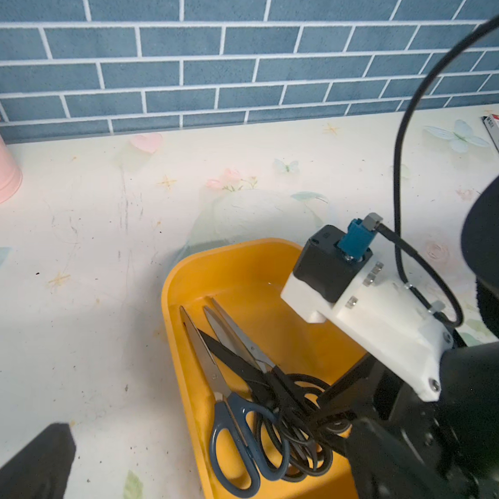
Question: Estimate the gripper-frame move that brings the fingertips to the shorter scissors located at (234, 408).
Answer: 0.9 in right / 5.5 in down / 4.5 in forward

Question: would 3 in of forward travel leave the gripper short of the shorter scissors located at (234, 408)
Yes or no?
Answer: yes

